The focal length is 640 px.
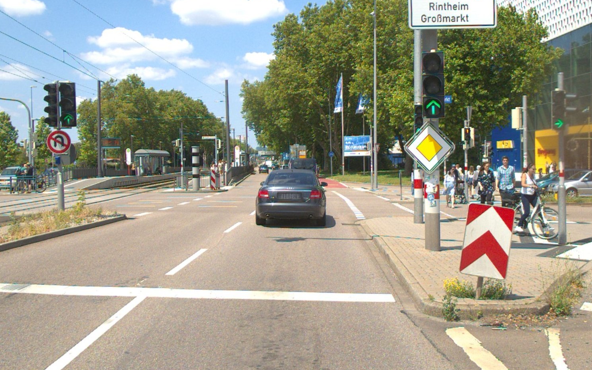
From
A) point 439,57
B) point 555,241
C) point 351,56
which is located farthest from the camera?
point 351,56

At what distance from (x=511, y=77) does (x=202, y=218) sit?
37.9 metres

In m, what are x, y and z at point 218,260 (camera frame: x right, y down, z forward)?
(-1.28, 1.19, 10.69)

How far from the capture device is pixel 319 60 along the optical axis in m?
76.9

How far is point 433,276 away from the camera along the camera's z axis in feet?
28.6

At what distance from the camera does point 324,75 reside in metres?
75.8

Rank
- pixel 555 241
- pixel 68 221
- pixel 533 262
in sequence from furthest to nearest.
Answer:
pixel 68 221
pixel 555 241
pixel 533 262

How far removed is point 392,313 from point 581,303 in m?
2.42

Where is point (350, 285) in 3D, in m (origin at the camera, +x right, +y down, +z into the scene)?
(0.73, 1.26, 8.55)

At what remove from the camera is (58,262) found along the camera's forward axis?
10202 mm

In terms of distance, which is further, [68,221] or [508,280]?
[68,221]

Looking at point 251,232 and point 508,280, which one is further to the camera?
point 251,232

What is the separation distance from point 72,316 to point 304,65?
7287 cm

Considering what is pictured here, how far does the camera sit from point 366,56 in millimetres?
66913

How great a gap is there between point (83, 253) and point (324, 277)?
4.62 m

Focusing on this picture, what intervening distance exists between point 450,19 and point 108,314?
25.1ft

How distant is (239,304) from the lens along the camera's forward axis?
7.31 meters

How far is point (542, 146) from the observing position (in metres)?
78.8

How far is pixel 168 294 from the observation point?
778 cm

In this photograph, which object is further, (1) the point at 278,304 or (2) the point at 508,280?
(2) the point at 508,280

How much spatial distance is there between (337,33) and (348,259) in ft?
213

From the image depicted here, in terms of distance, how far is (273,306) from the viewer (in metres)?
7.17

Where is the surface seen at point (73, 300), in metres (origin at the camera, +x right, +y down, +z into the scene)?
(-2.54, 1.26, 7.45)
